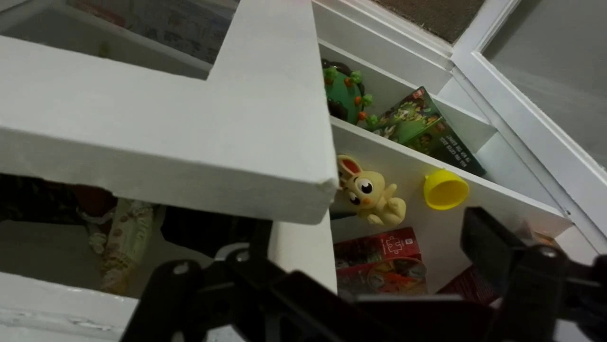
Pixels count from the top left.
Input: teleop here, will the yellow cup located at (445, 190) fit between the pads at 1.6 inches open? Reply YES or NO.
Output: NO
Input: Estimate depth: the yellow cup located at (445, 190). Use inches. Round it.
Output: 19 inches
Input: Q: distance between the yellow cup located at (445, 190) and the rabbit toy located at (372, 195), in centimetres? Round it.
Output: 11 centimetres
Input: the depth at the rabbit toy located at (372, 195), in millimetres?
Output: 466 millimetres
